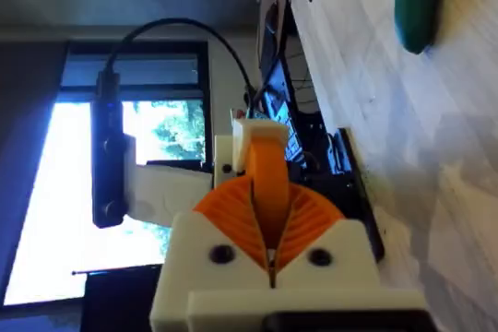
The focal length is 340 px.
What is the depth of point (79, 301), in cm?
219.2
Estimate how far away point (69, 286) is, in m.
2.26
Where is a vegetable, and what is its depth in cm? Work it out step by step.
Location: (418, 23)
Opposite edges: (397, 27), (437, 27)
Apparent size = 437 − 397 = 40 px
Real size ≈ 3.3 cm
Depth = focal length × real size / apparent size = 340 × 3.3 / 40 = 28.1 cm
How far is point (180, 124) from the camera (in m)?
2.98
